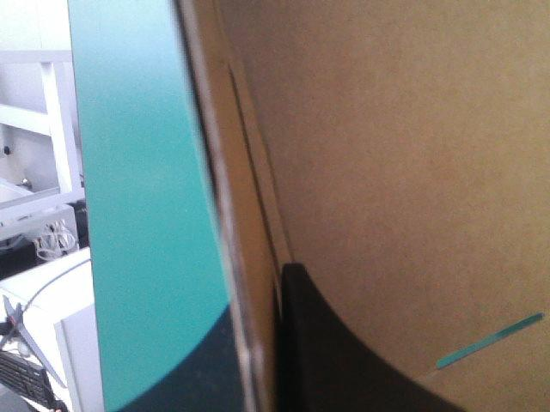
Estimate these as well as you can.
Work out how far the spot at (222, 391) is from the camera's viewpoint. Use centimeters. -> It's roughly 6.3 centimeters from the lens.
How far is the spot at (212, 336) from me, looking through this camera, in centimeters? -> About 8.2 centimeters.
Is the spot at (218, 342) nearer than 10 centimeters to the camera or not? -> Yes
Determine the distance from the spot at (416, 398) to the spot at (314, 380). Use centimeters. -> Around 1.5 centimeters.
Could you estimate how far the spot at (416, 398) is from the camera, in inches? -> Close to 2.3 inches.
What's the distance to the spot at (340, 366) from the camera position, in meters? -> It's roughly 0.070 meters from the lens.
